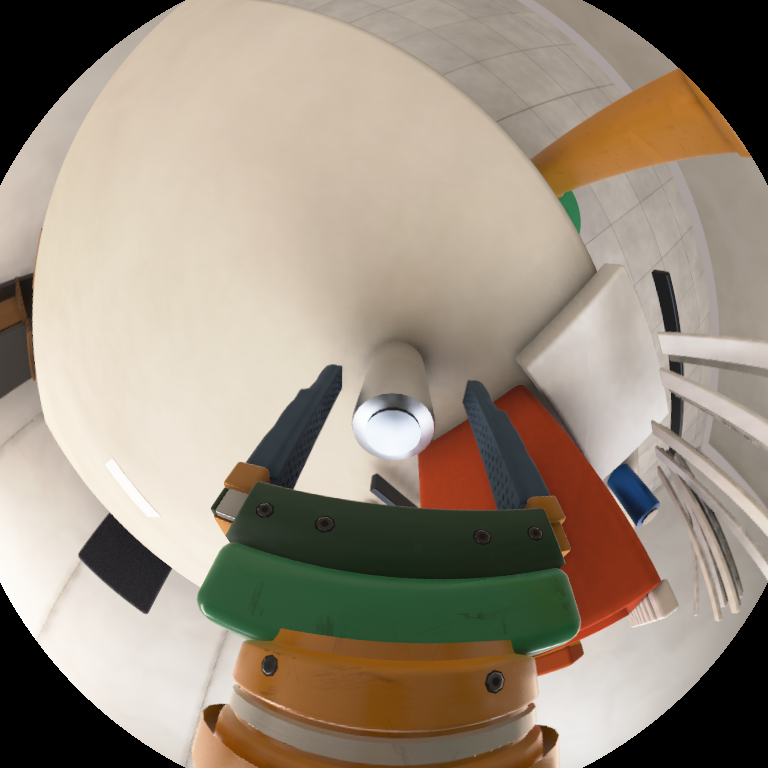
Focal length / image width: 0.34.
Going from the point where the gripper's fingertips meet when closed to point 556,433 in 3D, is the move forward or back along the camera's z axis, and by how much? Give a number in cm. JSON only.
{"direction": "back", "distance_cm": 2.8}

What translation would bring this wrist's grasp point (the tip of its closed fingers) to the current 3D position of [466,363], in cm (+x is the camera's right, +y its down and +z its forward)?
(5.4, -1.7, 3.7)

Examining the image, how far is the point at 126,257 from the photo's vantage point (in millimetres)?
171

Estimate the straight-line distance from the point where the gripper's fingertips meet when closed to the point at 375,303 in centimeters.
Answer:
6.7

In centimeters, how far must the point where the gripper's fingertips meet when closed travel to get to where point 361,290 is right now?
7.8

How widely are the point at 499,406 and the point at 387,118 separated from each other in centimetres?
25.3

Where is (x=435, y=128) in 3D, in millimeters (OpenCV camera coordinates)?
(39, -192, 126)

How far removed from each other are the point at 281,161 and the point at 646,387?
39.3cm

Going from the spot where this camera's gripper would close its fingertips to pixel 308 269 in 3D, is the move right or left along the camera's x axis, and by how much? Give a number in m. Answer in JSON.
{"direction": "left", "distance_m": 0.071}

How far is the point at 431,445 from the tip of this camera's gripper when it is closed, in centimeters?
9.0

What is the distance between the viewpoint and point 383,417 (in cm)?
12.4

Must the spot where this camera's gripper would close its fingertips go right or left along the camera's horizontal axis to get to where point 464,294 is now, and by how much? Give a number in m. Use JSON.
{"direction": "right", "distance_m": 0.048}

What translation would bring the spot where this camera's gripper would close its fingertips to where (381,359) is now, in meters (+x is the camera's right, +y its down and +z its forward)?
(-0.015, -0.016, 0.002)

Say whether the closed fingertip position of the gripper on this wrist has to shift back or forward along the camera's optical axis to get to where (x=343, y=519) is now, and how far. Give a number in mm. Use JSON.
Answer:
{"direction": "back", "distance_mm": 113}

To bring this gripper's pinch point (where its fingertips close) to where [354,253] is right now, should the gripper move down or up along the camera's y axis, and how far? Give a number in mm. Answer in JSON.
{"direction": "up", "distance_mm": 96}

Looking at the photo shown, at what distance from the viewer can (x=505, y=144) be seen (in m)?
0.125

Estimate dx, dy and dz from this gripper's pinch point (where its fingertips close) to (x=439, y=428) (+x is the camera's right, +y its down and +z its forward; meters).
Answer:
(0.038, 0.041, 0.065)

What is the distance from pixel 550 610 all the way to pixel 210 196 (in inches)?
12.14

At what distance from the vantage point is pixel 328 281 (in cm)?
18.5

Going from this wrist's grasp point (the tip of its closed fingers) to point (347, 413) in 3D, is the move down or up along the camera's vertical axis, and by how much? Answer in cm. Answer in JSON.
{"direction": "down", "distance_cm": 2.6}
